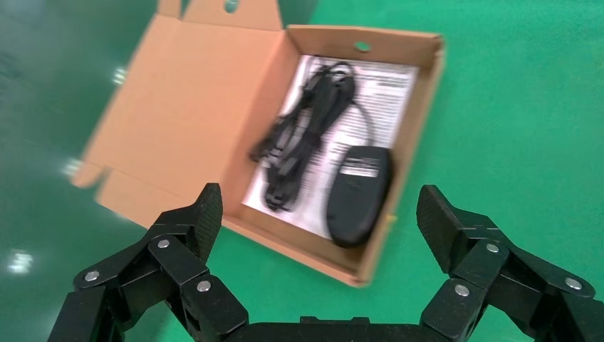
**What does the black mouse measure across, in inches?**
2.0

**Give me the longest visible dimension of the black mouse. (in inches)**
3.9

